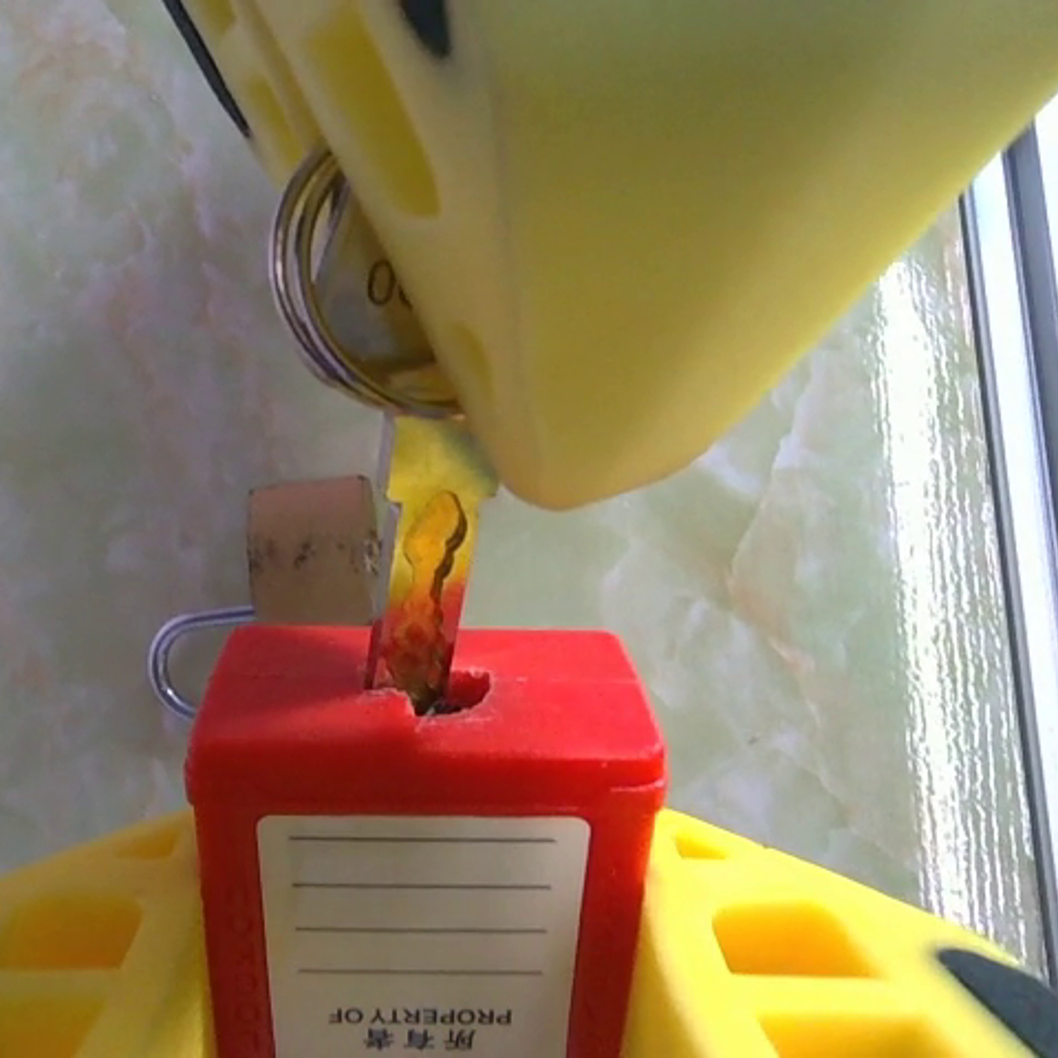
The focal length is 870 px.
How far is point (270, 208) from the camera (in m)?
0.311
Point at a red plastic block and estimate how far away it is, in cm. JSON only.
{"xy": [331, 794], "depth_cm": 6.7}
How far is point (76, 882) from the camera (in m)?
0.073
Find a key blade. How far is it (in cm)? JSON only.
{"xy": [439, 474], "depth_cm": 6.9}
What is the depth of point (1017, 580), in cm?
24.0
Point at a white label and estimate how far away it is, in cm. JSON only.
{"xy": [419, 931], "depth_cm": 7.2}
